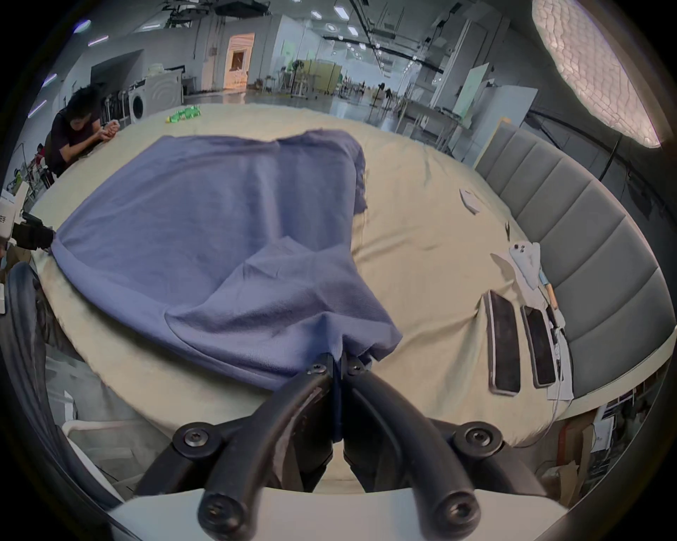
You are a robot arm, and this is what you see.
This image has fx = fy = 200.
Please compare pixel x=392, y=125 and pixel x=182, y=250 and say which is nearer to the camera. Answer in a sentence. Of pixel x=392, y=125 and pixel x=182, y=250, the shallower in depth is pixel x=182, y=250.
Is pixel x=364, y=276 out past 0.32 m from the camera? nope
distance from camera to pixel x=232, y=211? Tell me briefly. Pixel x=232, y=211 appears at a camera distance of 0.240 m.
From where this photo was taken, how far away is pixel x=263, y=223? Tell me briefly. Pixel x=263, y=223 sits 0.234 m from the camera.
Give me the range from the camera to pixel x=438, y=316. Tell me briefly. Pixel x=438, y=316 appears at a camera distance of 0.223 m.
camera to pixel x=341, y=147 distance pls
Tell me briefly. The scene depth at pixel x=341, y=147 is 0.344 m.
Now find how far pixel x=182, y=250 is from pixel x=232, y=211. Answer in a sentence. The segment joining pixel x=232, y=211 and pixel x=182, y=250 has a length of 0.087 m.
What is the direct line distance between pixel x=392, y=125 and pixel x=438, y=316? Answer in a sentence. A string stretched from pixel x=392, y=125 to pixel x=438, y=316 would measure 4.737 m.
